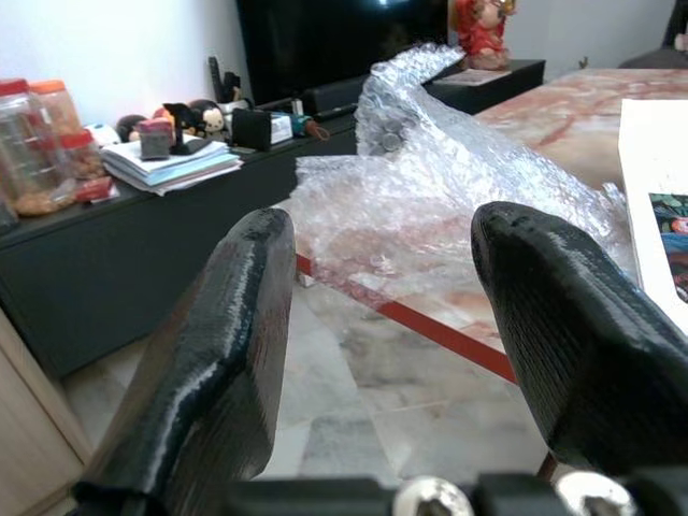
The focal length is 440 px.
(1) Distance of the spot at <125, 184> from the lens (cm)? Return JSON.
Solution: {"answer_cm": 101.3}
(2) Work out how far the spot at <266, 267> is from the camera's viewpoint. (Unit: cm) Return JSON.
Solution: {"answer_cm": 6.8}
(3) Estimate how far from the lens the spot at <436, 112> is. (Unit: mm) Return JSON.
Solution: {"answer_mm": 259}
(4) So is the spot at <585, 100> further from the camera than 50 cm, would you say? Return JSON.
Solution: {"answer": true}
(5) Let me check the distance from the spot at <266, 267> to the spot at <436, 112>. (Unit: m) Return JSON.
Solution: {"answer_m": 0.219}
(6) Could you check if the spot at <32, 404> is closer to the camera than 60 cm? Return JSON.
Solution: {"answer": false}
